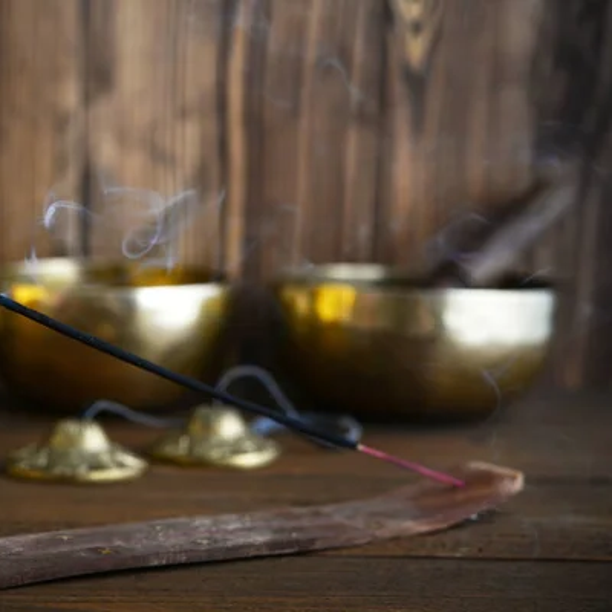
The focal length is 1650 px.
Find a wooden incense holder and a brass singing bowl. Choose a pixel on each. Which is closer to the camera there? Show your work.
Wooden incense holder: pixel (193, 536), depth ≈ 60.1 cm
Brass singing bowl: pixel (409, 343), depth ≈ 77.7 cm
Depths: 60.1 < 77.7
Answer: wooden incense holder
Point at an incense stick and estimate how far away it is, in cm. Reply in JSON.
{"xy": [201, 384], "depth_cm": 65.1}
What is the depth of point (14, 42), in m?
0.91
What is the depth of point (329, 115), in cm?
91.6
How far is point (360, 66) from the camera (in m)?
0.91
